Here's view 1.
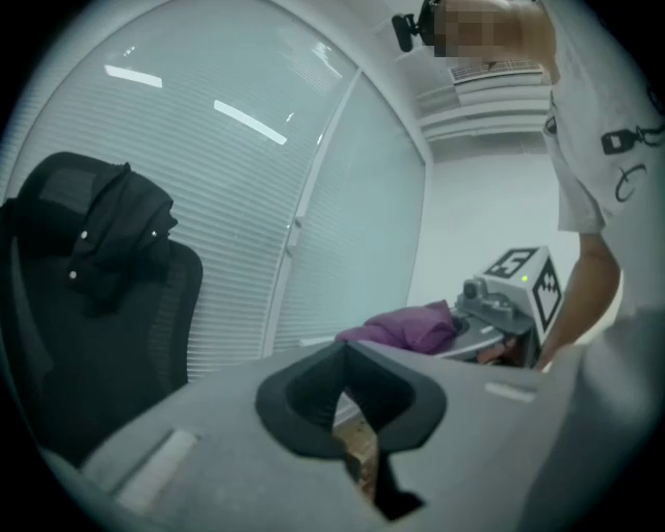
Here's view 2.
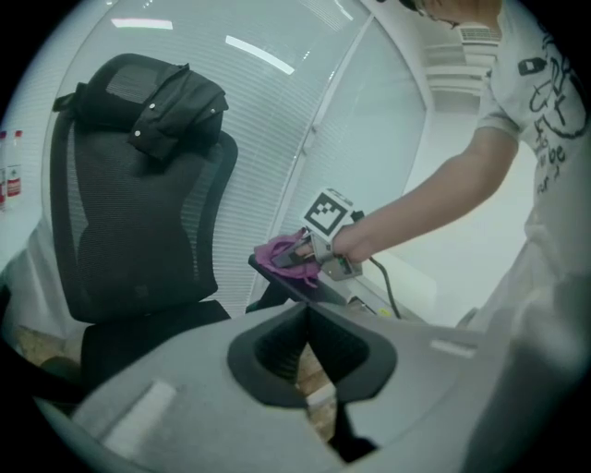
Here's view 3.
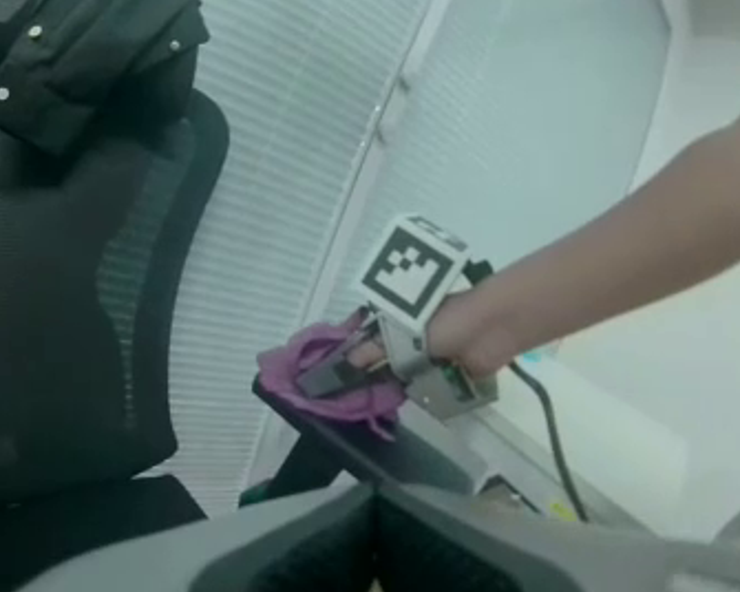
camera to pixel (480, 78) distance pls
65.1 cm

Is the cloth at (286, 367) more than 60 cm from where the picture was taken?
no

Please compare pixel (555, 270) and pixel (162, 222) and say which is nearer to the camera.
pixel (555, 270)

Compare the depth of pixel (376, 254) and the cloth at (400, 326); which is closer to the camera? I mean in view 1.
the cloth at (400, 326)

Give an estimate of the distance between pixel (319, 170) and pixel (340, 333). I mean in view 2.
65.8 cm

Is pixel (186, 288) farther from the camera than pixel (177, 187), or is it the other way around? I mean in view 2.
pixel (186, 288)

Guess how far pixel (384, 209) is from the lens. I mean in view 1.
90.9 cm

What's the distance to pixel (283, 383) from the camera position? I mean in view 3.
30.9 cm

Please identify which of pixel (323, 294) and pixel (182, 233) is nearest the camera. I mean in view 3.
pixel (182, 233)

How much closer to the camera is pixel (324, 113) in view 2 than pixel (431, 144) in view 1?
107.0 cm

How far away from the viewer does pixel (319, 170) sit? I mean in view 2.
61.7 cm

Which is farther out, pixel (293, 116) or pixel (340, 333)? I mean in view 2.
pixel (293, 116)

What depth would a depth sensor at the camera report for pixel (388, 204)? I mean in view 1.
93.1 cm

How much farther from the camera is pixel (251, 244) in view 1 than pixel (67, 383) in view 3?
15.0 cm

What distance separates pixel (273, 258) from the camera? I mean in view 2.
28.4 cm

